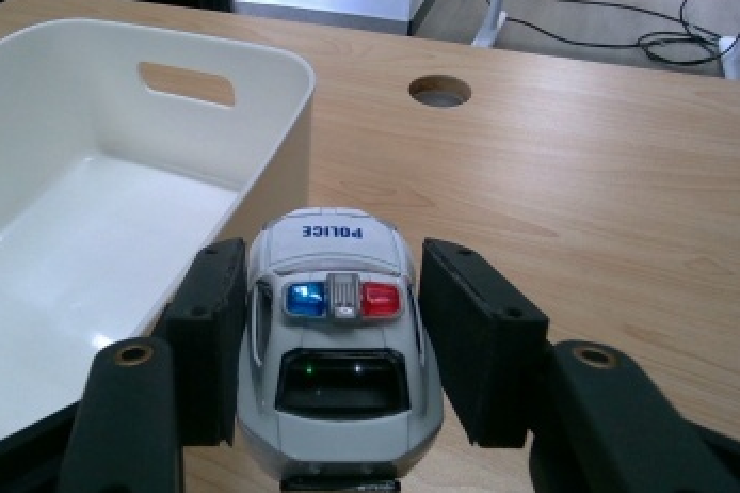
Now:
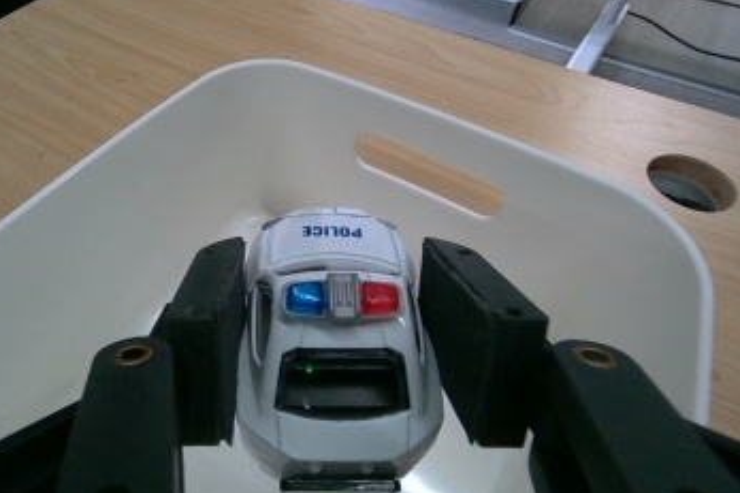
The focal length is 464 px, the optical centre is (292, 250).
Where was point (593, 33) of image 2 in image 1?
[480, 38]
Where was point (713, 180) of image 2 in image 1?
[463, 90]
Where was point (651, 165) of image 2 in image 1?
[415, 85]
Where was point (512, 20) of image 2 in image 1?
[409, 32]
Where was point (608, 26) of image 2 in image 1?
[491, 31]
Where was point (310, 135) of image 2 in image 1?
[111, 77]
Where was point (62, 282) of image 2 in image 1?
out of view
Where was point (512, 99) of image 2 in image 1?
[315, 56]
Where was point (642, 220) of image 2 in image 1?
[297, 70]
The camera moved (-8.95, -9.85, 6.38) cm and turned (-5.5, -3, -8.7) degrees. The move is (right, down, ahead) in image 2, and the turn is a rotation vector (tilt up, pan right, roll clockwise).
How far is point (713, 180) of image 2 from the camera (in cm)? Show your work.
In image 1: (463, 90)
Lens distortion: small
Without the rotation = (463, 90) rotated by (5.5, 3, 8.7) degrees = (525, 66)
Disparity in x = 525 − 713 = -188 px
Pixels from centre = 525 − 292 = 233 px
Depth = (focal length × move right − pixels from centre × move ahead) ÷ disparity = (464 × (-8.95) − 233 × 6.38) ÷ (-188) = (-4152.8 − 1486.54) ÷ (-188) = -5639.34 ÷ (-188) = 30.0 cm
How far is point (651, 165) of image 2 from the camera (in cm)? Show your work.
In image 1: (415, 85)
Lens distortion: small
Without the rotation = (415, 85) rotated by (5.5, 3, 8.7) degrees = (475, 54)
Disparity in x = 475 − 651 = -176 px
Pixels from centre = 475 − 292 = 183 px
Depth = (focal length × move right − pixels from centre × move ahead) ÷ disparity = (464 × (-8.95) − 183 × 6.38) ÷ (-176) = (-4152.8 − 1167.54) ÷ (-176) = -5320.34 ÷ (-176) = 30.2 cm
